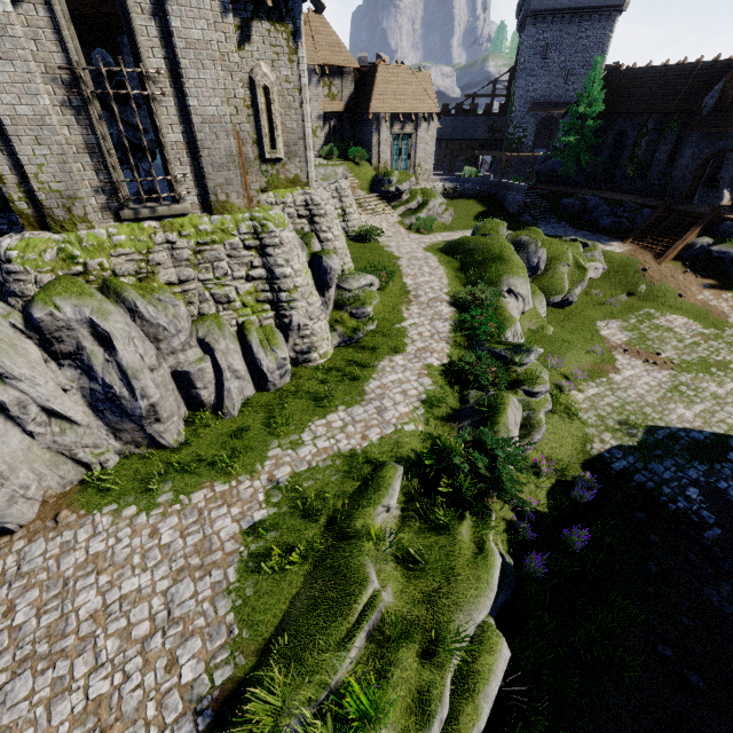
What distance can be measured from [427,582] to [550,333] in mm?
15451

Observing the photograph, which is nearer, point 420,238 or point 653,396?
point 653,396

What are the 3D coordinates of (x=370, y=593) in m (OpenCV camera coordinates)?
(0.07, 4.15, 6.69)

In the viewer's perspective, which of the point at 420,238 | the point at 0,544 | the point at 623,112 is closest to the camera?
the point at 0,544

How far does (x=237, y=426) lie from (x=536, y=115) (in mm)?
57375

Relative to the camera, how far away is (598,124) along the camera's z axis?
106 ft

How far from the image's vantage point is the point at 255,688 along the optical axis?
588cm

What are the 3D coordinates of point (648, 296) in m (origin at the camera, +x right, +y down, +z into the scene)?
(17.68, -4.41, 22.95)

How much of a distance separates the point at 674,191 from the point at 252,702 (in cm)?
3914

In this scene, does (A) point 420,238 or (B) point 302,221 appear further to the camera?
(A) point 420,238

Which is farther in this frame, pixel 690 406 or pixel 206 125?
pixel 690 406

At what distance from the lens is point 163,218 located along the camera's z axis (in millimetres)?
10344

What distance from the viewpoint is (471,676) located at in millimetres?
6898

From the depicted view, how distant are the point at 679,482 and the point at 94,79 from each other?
21.0m

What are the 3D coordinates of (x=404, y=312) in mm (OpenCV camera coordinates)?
(1716, -2433, 16391)

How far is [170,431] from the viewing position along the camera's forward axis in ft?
33.0

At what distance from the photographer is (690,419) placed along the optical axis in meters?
14.1

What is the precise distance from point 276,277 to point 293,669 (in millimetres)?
9877

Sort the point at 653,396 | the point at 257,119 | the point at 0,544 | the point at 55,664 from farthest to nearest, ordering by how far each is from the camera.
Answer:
the point at 653,396 → the point at 257,119 → the point at 0,544 → the point at 55,664

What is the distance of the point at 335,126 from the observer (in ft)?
102

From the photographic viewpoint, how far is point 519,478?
37.0 ft

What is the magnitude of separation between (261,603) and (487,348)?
10965mm

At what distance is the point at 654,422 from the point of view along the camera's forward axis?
45.9ft
